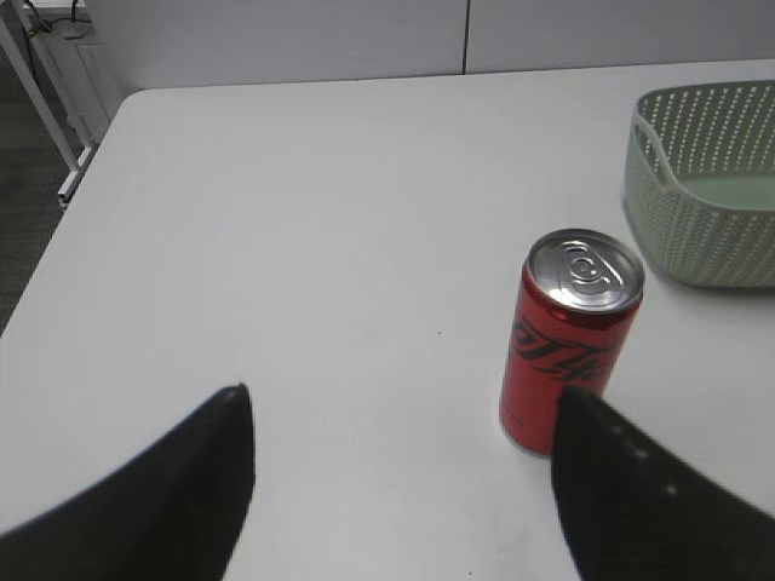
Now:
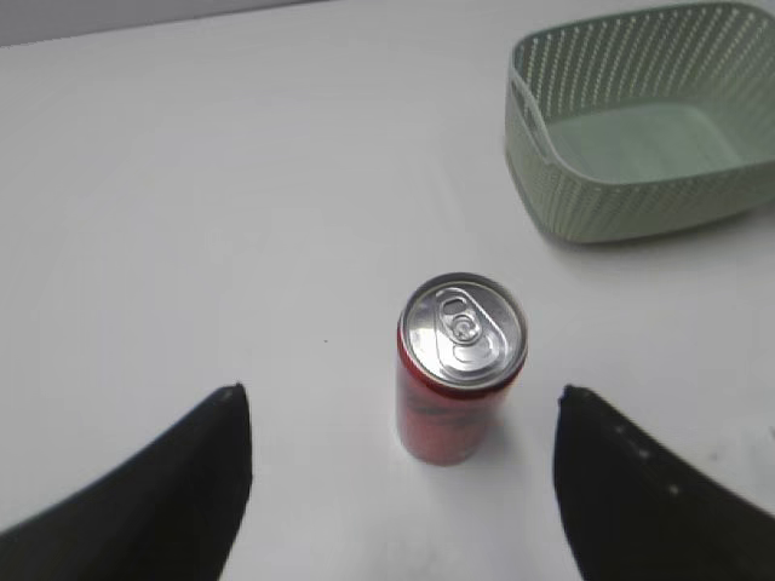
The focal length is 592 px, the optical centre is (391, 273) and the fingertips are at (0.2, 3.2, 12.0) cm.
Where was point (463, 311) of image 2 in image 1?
[584, 257]
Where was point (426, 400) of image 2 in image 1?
[544, 333]
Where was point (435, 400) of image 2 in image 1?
[554, 331]
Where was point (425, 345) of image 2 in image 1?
[549, 279]
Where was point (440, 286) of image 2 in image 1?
[564, 238]
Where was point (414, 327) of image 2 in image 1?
[540, 265]
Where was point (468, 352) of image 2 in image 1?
[588, 287]
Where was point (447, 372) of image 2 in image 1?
[568, 300]
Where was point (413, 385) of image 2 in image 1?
[533, 315]
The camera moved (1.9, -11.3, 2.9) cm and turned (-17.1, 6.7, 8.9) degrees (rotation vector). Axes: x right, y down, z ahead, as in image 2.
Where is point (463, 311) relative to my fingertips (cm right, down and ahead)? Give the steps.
Same point in image 1: (584, 257)
Lens distortion: small
With the camera's turn undone = (584, 257) rotated by (17.1, -6.7, -8.9) degrees = (500, 51)
Disparity in y = 51 − 311 = -260 px
Pixels from centre = 51 − 273 = -222 px
Depth = (focal length × move down − pixels from centre × move ahead) ÷ disparity = (592 × (-11.3) − (-222) × 2.9) ÷ (-260) = (-6689.6 − (-643.8)) ÷ (-260) = -6045.8 ÷ (-260) = 23.3 cm
Right of the camera = (x − centre x) × depth ÷ focal length = (463 − 391) × 23.3 ÷ 592 = 2.8 cm
Down from the camera = (y − centre y) × depth ÷ focal length = (311 − 273) × 23.3 ÷ 592 = 1.5 cm
Offset = (right, down, depth) − fingertips = (2.8, 1.5, 23.3) − (0.2, 3.2, 12.0) = (2.6, -1.7, 11.3) cm
Between the fingers? no
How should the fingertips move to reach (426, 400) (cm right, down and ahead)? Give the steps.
Same point in image 1: (544, 333)
Lens distortion: small
With the camera's turn undone = (544, 333) rotated by (17.1, -6.7, -8.9) degrees = (468, 137)
Disparity in y = 137 − 400 = -263 px
Pixels from centre = 137 − 273 = -136 px
Depth = (focal length × move down − pixels from centre × move ahead) ÷ disparity = (592 × (-11.3) − (-136) × 2.9) ÷ (-263) = (-6689.6 − (-394.4)) ÷ (-263) = -6295.2 ÷ (-263) = 23.9 cm
Right of the camera = (x − centre x) × depth ÷ focal length = (426 − 391) × 23.9 ÷ 592 = 1.4 cm
Down from the camera = (y − centre y) × depth ÷ focal length = (400 − 273) × 23.9 ÷ 592 = 5.1 cm
Offset = (right, down, depth) − fingertips = (1.4, 5.1, 23.9) − (0.2, 3.2, 12.0) = (1.2, 1.9, 11.9) cm
Between the fingers? no
